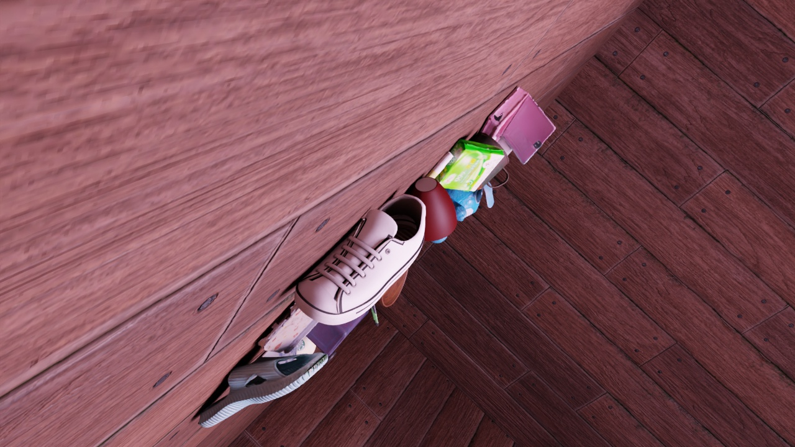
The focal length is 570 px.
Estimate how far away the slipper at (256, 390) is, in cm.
91.3
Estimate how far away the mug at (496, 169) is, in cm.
111.7
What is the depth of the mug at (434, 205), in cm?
94.6
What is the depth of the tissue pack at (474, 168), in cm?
101.5
